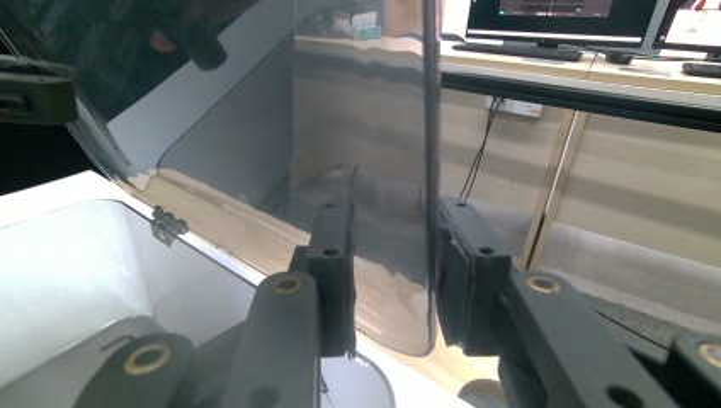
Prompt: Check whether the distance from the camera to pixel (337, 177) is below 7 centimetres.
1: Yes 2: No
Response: 2

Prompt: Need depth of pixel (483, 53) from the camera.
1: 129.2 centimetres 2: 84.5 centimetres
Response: 1

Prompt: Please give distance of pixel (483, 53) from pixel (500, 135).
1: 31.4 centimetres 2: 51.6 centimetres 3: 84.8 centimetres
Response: 1

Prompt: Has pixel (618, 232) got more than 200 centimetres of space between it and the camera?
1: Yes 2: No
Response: 2

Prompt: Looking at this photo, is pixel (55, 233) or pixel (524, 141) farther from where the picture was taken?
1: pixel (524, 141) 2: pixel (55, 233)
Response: 1

